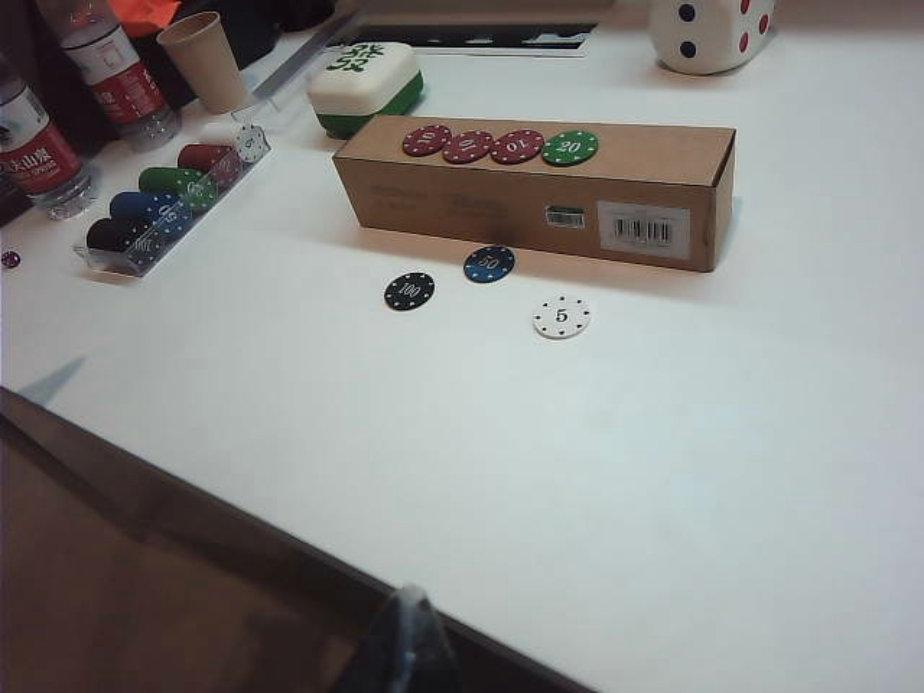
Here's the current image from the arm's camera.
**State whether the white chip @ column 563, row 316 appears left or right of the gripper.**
right

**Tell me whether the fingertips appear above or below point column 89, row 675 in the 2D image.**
above

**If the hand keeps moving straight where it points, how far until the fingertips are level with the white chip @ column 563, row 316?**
0.320 m

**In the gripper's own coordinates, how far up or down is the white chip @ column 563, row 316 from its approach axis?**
down by 0.130 m

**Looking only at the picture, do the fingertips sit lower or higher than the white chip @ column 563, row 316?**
lower

